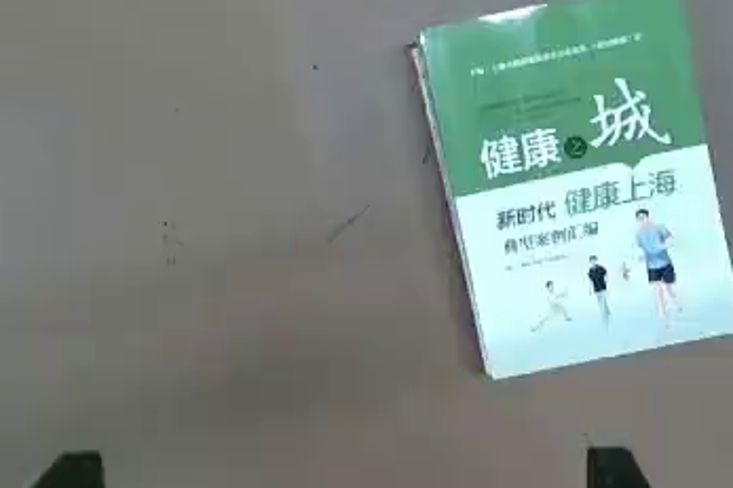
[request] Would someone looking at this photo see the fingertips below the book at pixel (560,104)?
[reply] Yes.
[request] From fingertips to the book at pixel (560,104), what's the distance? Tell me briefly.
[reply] Around 41.2 cm, I'd say.
